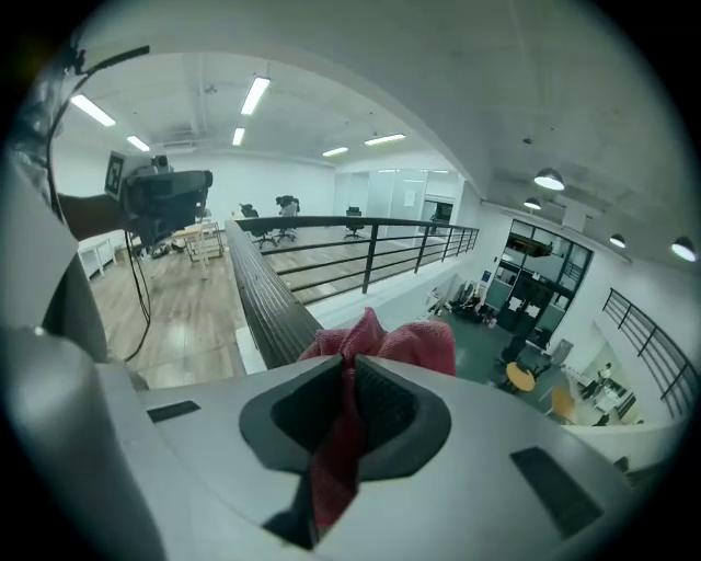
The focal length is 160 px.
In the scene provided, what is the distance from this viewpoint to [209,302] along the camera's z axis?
5.458 ft

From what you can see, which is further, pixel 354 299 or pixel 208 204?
pixel 208 204

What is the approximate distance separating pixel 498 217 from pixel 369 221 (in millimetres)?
7078

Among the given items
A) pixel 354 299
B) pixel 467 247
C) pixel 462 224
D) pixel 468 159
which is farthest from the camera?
pixel 467 247

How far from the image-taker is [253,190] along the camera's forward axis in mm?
5291

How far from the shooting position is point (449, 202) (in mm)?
6524

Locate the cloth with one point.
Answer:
(389, 342)

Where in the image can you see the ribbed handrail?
(267, 296)

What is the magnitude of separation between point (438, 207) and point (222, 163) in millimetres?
9431

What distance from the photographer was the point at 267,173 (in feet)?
17.53

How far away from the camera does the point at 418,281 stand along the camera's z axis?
260.4 cm

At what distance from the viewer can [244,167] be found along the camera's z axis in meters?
4.72

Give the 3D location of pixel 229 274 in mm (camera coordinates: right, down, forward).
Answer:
(-1987, -60, 2363)

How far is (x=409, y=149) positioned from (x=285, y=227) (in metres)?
5.45

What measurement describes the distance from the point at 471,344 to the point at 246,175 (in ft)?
33.86

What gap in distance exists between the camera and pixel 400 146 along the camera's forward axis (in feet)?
14.64

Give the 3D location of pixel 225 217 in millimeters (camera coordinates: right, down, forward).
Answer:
(-4631, -2238, 5050)

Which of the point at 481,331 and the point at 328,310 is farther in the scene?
the point at 481,331

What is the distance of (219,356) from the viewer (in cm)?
108.7
